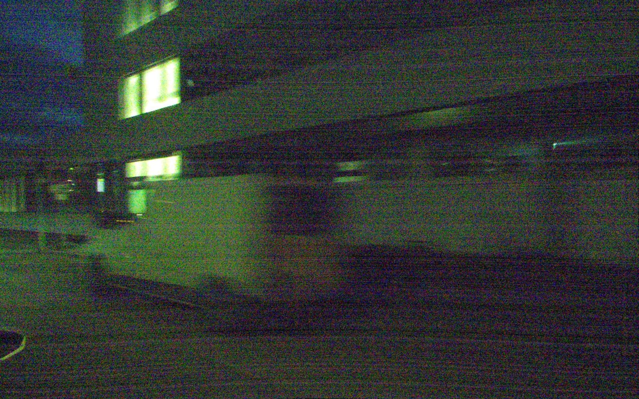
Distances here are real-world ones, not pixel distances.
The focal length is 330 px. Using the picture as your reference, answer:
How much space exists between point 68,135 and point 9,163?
31.4 feet

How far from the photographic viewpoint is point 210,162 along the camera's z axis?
12672 mm

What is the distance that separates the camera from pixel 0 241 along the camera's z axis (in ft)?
47.3

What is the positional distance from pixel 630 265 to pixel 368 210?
5.47m

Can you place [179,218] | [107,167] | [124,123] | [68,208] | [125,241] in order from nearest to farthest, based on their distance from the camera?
1. [179,218]
2. [125,241]
3. [124,123]
4. [107,167]
5. [68,208]

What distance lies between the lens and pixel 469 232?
25.4 ft

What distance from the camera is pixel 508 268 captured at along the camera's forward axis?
5.64 metres

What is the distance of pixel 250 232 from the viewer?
3.74m

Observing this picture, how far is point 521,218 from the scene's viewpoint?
7.15 meters

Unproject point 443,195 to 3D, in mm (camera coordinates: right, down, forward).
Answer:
(3038, -232, 8011)

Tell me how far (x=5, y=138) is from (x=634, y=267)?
58.6ft

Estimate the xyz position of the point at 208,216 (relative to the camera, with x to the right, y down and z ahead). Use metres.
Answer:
(-1.41, 0.13, 4.13)

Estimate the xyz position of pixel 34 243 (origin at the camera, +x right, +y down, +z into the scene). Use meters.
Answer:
(-12.06, 1.53, 13.78)

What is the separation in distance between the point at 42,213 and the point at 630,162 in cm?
2594

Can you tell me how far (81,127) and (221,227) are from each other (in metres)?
21.2

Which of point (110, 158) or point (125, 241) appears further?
point (110, 158)

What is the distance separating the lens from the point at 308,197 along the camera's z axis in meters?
4.31

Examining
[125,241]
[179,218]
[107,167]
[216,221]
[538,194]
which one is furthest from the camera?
[107,167]

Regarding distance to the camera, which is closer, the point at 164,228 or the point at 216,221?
the point at 216,221

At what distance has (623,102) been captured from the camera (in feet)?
18.7

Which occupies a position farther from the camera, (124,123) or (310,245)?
(124,123)

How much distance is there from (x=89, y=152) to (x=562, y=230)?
745 inches

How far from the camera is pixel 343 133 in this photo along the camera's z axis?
28.2 ft
